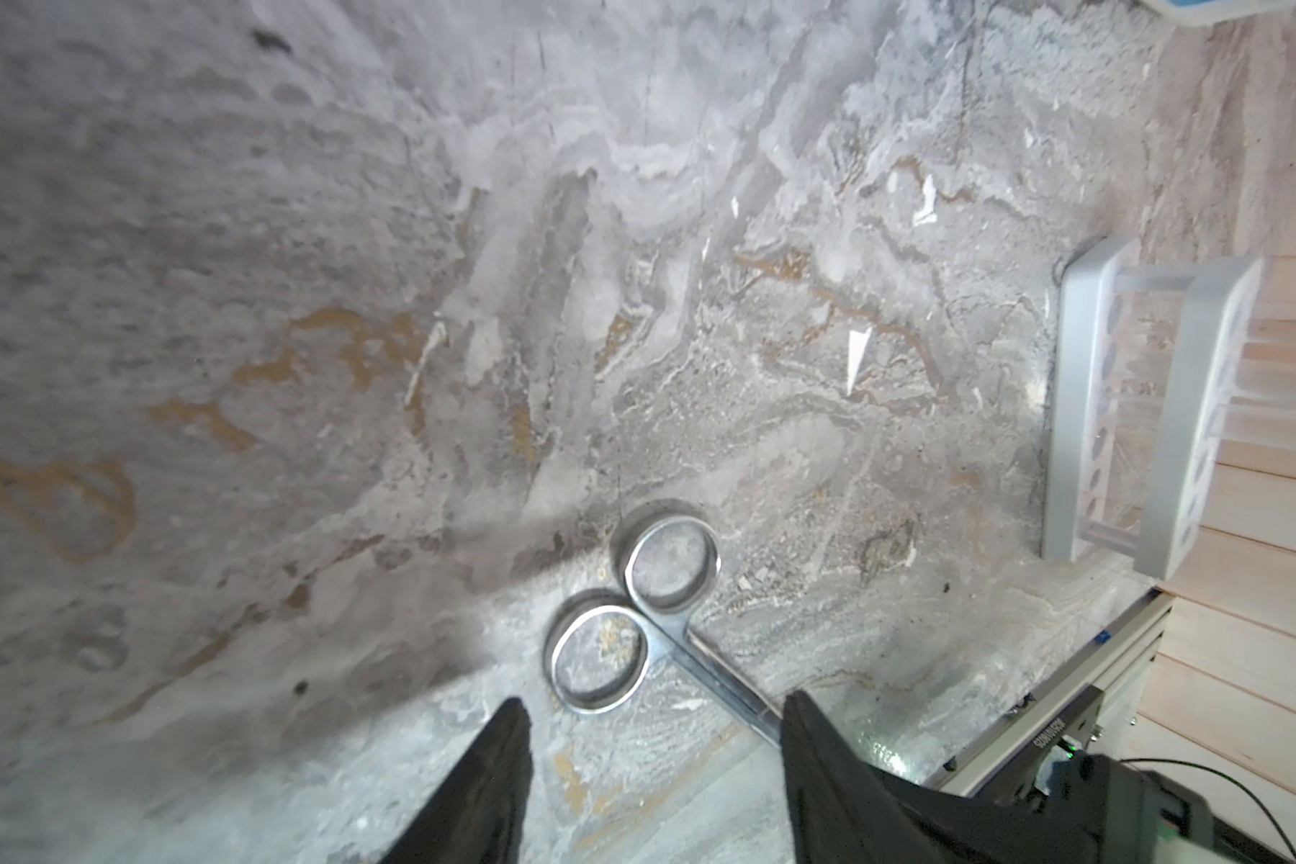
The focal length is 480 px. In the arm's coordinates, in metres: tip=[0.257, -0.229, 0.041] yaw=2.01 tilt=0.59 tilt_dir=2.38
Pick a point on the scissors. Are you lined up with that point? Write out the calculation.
Scissors: at (665, 640)
Where the gripper would land: (582, 636)
Offset right in the picture ~ 0.024 m
Offset up in the picture ~ -0.011 m
Picture right, in the arm's axes = (cos(yaw), sin(yaw)) = (cos(2.01), sin(2.01)) = (-0.425, 0.905)
Picture up, in the arm's axes = (-sin(yaw), cos(yaw)) = (-0.905, -0.425)
Move = offset right * picture right + offset up * picture up = 0.024 * (-0.425, 0.905) + (-0.011) * (-0.905, -0.425) = (0.000, 0.026) m
Goal = tip + move = (0.257, -0.229) + (0.000, 0.026) = (0.257, -0.203) m
Distance to move = sqrt(0.000**2 + 0.026**2) = 0.026 m
Lined up (within 0.02 m)? 0.026 >= 0.02, so no
